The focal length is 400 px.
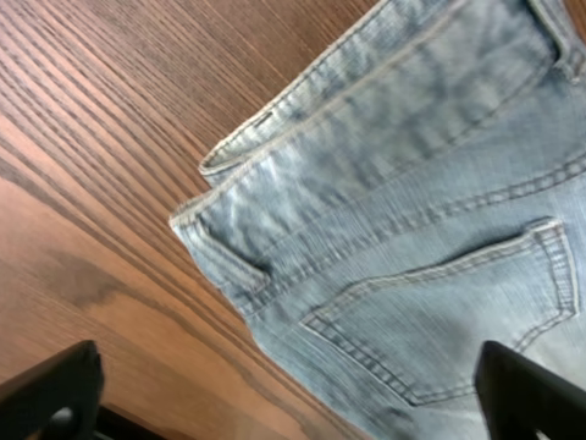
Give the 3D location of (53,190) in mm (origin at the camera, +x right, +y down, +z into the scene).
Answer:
(-132, -16, 217)

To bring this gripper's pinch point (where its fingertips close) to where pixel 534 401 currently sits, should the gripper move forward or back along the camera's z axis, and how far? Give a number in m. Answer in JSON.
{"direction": "back", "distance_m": 0.021}

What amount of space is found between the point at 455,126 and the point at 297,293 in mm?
131

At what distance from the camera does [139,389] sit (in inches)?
12.22

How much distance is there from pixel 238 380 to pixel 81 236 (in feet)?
0.510

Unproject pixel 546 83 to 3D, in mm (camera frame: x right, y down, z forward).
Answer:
(114, -61, 177)

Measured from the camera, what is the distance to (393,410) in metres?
0.313

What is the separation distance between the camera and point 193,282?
25.0cm

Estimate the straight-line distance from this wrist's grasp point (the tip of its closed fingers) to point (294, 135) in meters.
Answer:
0.124

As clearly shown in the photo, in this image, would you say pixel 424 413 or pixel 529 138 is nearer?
pixel 529 138

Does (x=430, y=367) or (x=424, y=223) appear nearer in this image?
(x=424, y=223)

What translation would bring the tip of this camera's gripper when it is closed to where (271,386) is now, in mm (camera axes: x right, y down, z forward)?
(-16, 94, 209)

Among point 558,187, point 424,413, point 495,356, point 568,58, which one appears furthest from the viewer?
point 424,413

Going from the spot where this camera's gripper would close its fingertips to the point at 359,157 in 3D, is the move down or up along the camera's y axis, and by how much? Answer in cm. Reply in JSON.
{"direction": "up", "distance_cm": 6.5}

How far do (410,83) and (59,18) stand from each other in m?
0.158

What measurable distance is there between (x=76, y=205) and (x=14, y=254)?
0.061 meters

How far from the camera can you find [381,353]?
27.7 cm

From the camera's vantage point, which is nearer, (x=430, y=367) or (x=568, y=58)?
(x=568, y=58)

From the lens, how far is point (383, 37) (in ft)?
0.559

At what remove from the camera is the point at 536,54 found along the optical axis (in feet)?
0.559

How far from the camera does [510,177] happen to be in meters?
0.201

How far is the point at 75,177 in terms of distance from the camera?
0.213 metres

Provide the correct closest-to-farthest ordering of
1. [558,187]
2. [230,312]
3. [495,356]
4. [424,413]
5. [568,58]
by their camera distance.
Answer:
[495,356] → [568,58] → [558,187] → [230,312] → [424,413]

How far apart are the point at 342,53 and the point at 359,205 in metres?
0.077

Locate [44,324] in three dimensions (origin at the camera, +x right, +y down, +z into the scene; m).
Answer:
(-0.174, 0.073, 0.275)

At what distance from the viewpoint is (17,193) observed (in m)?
0.219

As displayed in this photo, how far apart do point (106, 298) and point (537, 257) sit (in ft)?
0.871
